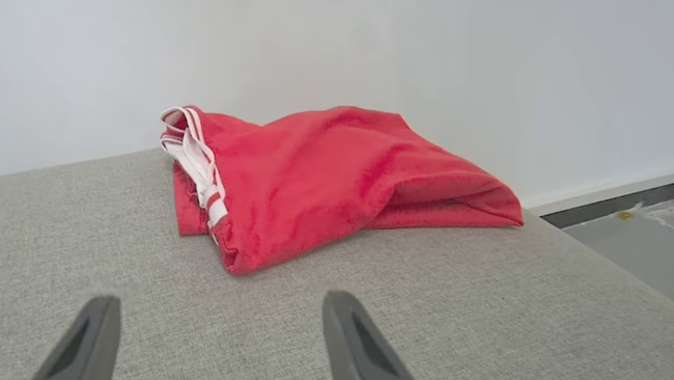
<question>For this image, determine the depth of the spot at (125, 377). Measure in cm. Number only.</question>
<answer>19.6</answer>
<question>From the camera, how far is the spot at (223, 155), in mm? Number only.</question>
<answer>351</answer>
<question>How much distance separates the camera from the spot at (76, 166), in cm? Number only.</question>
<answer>41.4</answer>
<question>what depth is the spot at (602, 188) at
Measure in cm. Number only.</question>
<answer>100.9</answer>
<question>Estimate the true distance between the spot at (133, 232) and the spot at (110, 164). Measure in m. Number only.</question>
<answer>0.145</answer>
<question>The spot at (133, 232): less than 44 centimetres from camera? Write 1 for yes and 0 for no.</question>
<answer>1</answer>
